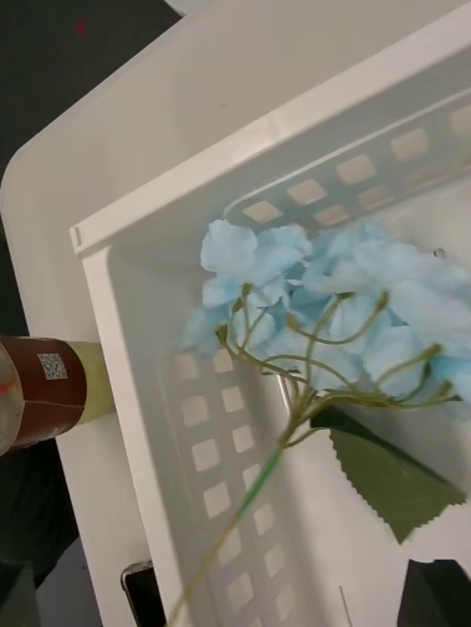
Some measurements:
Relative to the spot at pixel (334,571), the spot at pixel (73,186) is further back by 12 cm.
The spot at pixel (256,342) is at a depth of 26 cm.
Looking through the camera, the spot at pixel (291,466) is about 31 cm away.
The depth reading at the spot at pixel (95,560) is 40 cm.
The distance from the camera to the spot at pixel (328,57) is 31 cm.
